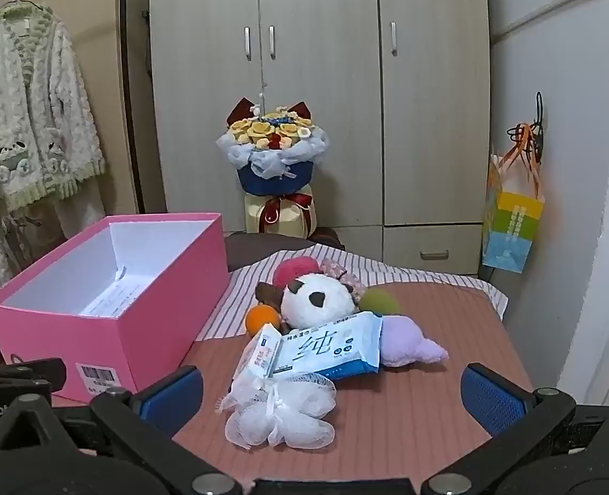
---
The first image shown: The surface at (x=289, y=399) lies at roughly 30.3 cm from the camera.
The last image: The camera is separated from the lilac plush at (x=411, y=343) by 37.6 cm.
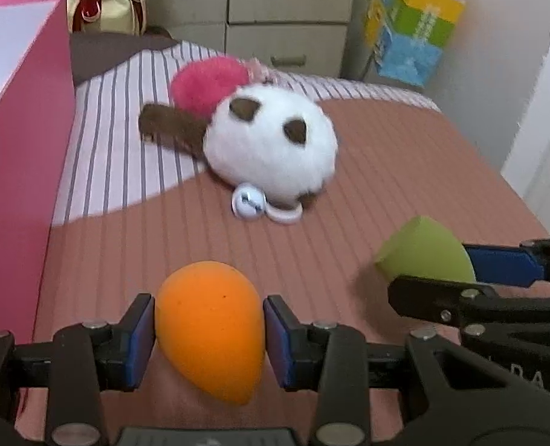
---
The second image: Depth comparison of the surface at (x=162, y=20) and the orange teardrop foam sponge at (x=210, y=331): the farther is the surface at (x=162, y=20).
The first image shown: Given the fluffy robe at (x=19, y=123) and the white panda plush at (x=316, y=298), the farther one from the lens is the fluffy robe.
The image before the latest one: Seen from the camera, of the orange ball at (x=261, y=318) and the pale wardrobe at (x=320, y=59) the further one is the pale wardrobe.
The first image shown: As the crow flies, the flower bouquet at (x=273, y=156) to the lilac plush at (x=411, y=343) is 65.7 cm.
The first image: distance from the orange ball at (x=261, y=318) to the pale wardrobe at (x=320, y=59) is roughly 91.7 cm
